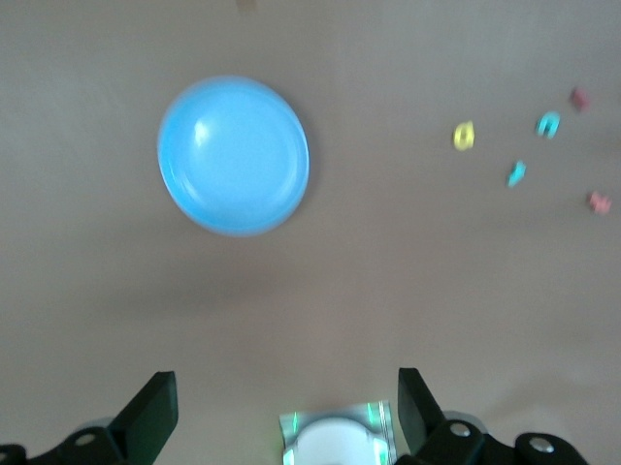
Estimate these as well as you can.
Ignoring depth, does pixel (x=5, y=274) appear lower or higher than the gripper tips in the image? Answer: In the image, pixel (x=5, y=274) appears higher than the gripper tips.
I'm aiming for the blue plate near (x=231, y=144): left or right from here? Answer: Looks like left.
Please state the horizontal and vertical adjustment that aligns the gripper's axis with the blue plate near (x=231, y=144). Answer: It's 10.0 centimeters to the left and 15.5 centimeters up in the gripper's frame.
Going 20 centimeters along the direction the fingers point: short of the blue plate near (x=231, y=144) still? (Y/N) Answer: Y
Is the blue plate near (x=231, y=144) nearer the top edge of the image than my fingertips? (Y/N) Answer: Y.
